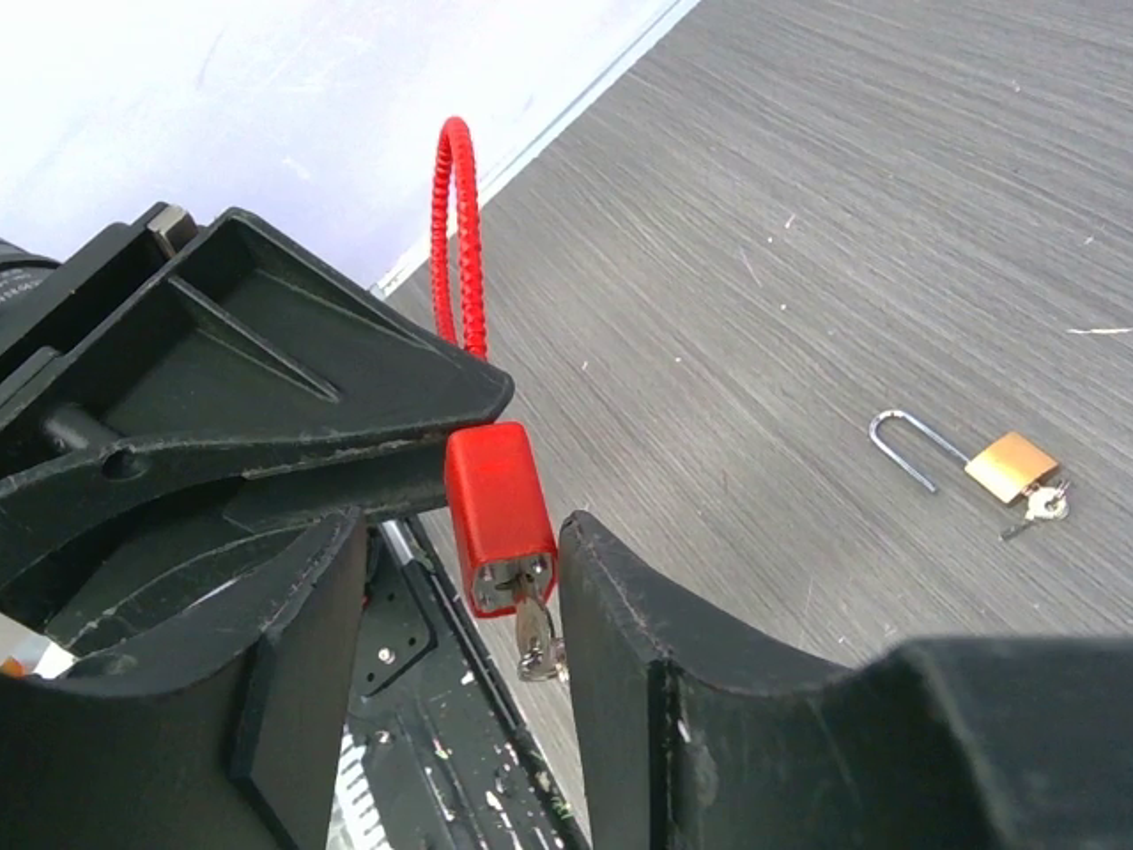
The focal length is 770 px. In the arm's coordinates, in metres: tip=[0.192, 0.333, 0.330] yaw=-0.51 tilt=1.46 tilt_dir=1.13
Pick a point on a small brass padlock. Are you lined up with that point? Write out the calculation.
Small brass padlock: pixel (1009, 468)
Going straight down, the gripper lands at: (456, 527)
Error right in the image: about 0.129 m
Error up in the image: about 0.117 m
Image right, in the arm's axes = (cos(yaw), sin(yaw)) = (cos(-0.51), sin(-0.51)) = (0.873, -0.488)
Image up, in the arm's axes = (-sin(yaw), cos(yaw)) = (0.488, 0.873)
Move = error right * image right + error up * image up = 0.129 * (0.873, -0.488) + 0.117 * (0.488, 0.873) = (0.170, 0.039) m
Goal = tip + move = (0.192, 0.333) + (0.170, 0.039) = (0.362, 0.372) m
Distance to move = sqrt(0.170^2 + 0.039^2) = 0.174 m
Lined up (within 0.02 m)? 0.174 >= 0.02, so no
